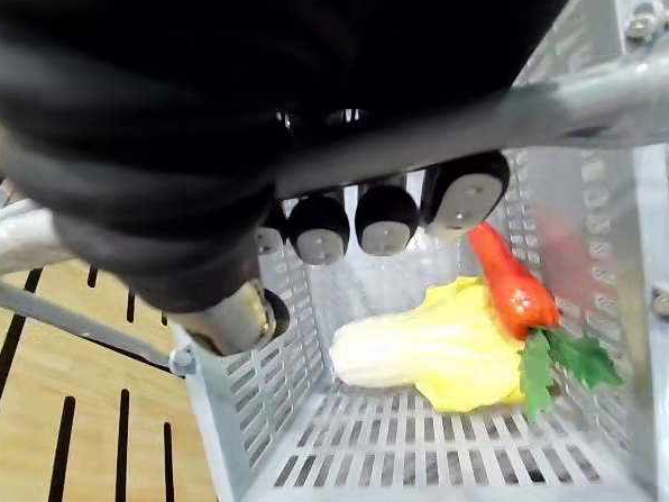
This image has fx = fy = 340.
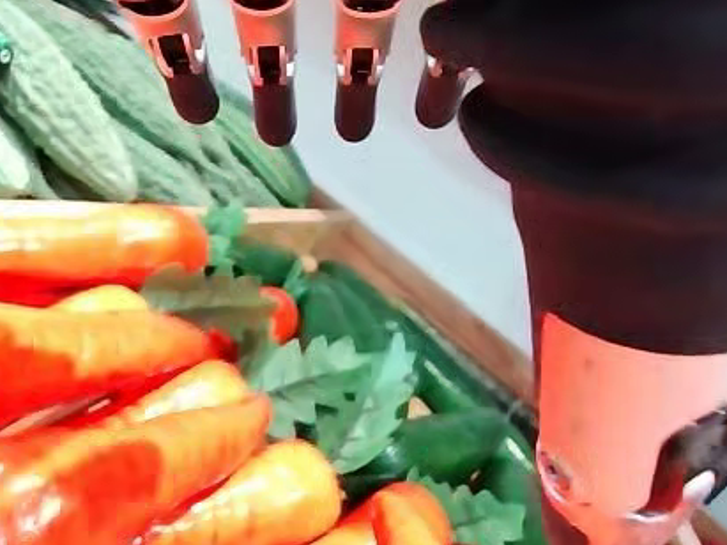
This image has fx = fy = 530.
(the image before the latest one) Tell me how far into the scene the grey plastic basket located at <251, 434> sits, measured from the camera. The camera is 24.7 cm from the grey plastic basket located at <251, 434>.
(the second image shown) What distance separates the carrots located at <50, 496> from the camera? It's roughly 11.8 cm from the lens.
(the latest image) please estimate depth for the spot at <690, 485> About 8.8 cm from the camera.
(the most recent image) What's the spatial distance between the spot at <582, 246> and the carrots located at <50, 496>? Approximately 12.3 cm.
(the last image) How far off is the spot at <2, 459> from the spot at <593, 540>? About 12.3 cm, straight-line.
